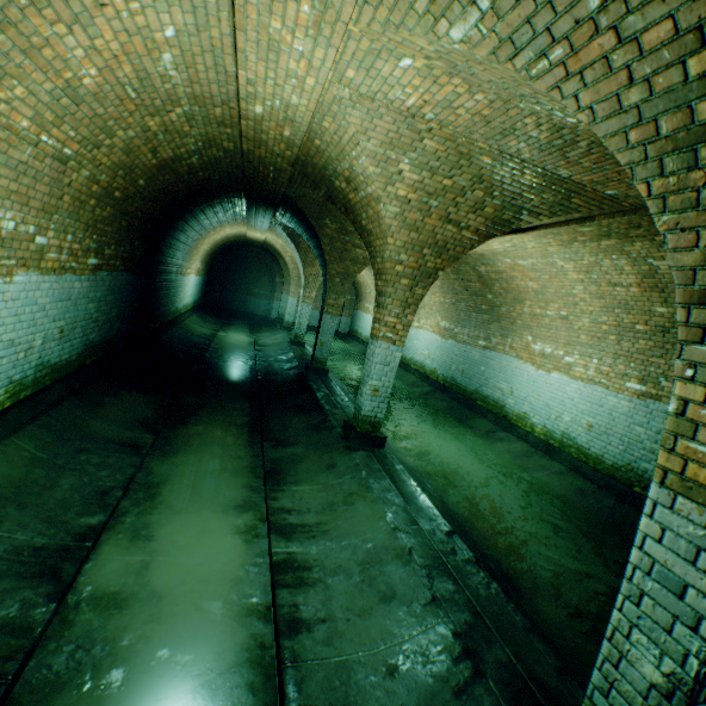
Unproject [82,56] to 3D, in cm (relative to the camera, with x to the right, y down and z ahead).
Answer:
(-223, -244, 314)

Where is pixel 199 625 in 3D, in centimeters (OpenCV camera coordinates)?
(-125, 222, 314)

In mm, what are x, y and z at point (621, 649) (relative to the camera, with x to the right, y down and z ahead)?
(1425, 1568, 2025)

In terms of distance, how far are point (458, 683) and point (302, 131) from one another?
18.6 ft

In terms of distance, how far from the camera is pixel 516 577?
4.44 meters

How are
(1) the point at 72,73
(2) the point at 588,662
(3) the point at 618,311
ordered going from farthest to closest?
(3) the point at 618,311 → (2) the point at 588,662 → (1) the point at 72,73

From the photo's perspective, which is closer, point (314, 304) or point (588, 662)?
point (588, 662)

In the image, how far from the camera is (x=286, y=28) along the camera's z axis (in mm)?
2899

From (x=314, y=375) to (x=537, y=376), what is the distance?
6.00 metres

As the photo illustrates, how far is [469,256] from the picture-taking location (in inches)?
417

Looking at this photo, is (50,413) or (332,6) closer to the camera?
(332,6)

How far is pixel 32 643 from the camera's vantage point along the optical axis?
260cm

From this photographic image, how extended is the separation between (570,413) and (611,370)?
1.31 meters

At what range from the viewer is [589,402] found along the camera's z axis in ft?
26.3

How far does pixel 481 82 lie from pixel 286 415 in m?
6.61

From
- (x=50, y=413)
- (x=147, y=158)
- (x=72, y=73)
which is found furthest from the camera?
(x=147, y=158)

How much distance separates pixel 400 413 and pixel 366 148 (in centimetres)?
794

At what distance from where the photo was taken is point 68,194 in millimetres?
4599

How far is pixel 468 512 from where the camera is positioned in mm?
5813

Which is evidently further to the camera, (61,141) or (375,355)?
(375,355)

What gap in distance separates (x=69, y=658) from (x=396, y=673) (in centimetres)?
230

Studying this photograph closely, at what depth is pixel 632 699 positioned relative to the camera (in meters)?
1.94

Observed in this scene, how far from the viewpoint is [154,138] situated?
5.14 metres
